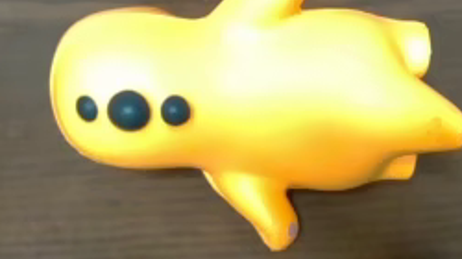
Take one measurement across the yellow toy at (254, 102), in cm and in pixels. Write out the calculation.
True span ≈ 11.7 cm
Opposite edges: (114, 164), (425, 27)
Span in pixels = sqrt((425 - 114)^2 + (164 - 27)^2) = 340 px
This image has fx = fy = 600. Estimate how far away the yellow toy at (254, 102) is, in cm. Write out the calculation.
Depth = focal length * true span / span in pixels = 600 * 11.7 / 340 = 20.6 cm
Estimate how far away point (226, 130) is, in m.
0.196
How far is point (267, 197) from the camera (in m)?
0.214
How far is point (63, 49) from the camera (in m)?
0.202
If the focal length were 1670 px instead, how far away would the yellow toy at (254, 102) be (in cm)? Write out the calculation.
Depth = focal length * true span / span in pixels = 1670 * 11.7 / 340 = 57.5 cm
